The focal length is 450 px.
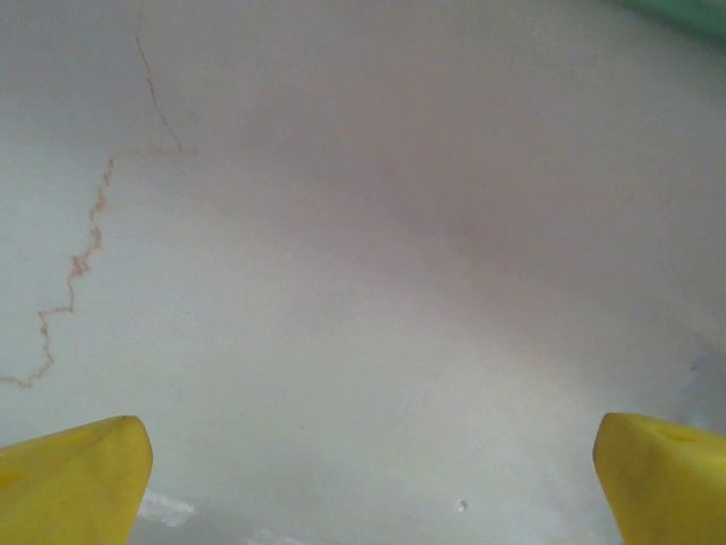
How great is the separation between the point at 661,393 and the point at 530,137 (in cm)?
11.6

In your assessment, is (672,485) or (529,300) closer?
(672,485)

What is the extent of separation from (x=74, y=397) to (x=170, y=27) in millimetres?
142

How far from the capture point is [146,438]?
0.095 meters

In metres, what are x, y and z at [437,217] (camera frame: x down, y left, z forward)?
(-0.021, -0.029, 0.175)

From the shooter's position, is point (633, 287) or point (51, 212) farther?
point (633, 287)

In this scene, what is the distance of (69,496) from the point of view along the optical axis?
2.81 inches

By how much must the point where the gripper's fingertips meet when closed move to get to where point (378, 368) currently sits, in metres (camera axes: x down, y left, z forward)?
(0.001, -0.004, 0.073)

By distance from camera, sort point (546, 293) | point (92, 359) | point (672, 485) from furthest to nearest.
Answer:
point (546, 293)
point (92, 359)
point (672, 485)

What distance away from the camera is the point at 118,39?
169 millimetres

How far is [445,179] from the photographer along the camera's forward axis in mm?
177

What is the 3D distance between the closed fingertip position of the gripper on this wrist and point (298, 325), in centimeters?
7.8

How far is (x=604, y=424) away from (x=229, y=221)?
134 mm

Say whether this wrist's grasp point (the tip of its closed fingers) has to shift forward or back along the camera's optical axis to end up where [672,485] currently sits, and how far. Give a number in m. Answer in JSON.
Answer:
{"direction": "back", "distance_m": 0.023}

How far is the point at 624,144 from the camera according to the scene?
0.187 meters

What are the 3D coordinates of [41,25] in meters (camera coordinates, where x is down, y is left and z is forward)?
(-0.092, 0.121, 0.166)

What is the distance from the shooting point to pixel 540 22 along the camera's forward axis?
0.189m

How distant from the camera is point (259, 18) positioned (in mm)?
175

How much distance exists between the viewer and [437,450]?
6.53 inches

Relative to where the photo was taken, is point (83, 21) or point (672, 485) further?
point (83, 21)

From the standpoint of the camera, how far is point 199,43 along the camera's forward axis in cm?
17.2

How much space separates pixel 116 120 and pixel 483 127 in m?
0.142

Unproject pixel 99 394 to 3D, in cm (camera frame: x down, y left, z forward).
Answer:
(4.3, 9.3, 15.5)

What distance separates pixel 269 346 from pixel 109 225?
7.3cm

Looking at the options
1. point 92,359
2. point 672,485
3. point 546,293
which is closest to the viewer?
point 672,485

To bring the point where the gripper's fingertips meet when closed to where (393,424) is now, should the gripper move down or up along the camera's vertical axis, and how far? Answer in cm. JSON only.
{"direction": "down", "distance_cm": 2.2}

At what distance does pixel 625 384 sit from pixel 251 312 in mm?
150
